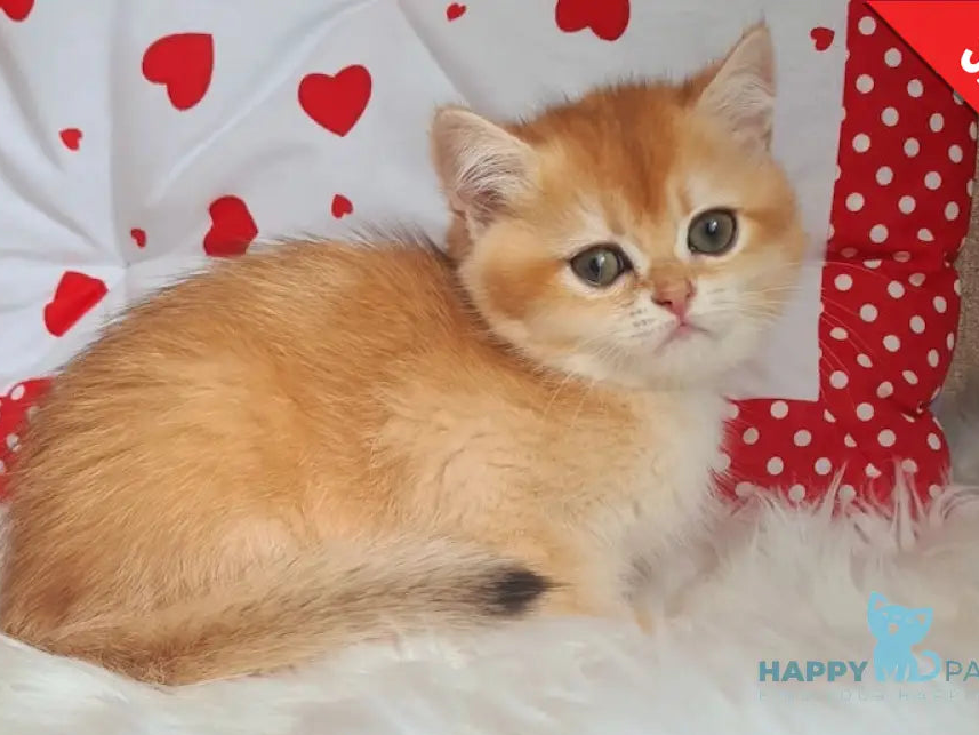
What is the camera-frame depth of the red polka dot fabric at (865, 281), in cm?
61.8
